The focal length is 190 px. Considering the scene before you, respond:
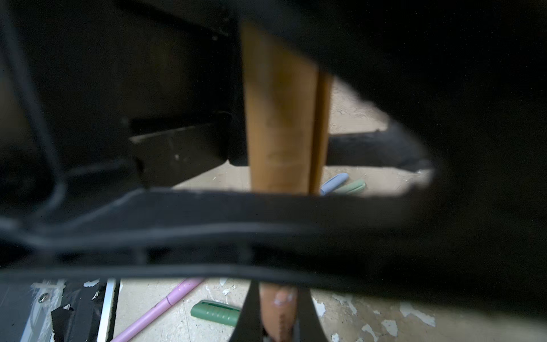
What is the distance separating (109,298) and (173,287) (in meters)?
0.07

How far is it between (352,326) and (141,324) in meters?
0.23

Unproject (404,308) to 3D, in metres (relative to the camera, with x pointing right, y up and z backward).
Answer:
(0.144, -0.142, -0.210)

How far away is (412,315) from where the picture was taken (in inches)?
8.12

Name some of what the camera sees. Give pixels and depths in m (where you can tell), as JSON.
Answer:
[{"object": "light blue cap", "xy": [334, 183], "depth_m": 0.317}, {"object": "brown cap", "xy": [278, 118]}, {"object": "brown pen", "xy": [278, 321], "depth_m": 0.064}, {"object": "green cap", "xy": [352, 187], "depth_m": 0.310}]

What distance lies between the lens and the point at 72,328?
21.7cm

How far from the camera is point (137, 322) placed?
20.9 centimetres

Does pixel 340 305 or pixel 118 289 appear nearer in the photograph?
pixel 340 305

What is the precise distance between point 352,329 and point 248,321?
198 mm

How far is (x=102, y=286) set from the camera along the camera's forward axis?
0.24m

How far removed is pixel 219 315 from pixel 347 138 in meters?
0.23

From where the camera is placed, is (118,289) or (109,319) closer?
(109,319)

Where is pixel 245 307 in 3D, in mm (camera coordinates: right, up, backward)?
(-10, -47, -70)

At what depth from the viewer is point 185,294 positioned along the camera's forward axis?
0.23 m

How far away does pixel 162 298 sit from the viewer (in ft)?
0.76

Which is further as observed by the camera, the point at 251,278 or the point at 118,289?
the point at 118,289

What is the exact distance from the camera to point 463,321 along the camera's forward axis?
0.20 metres

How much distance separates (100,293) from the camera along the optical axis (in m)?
0.24
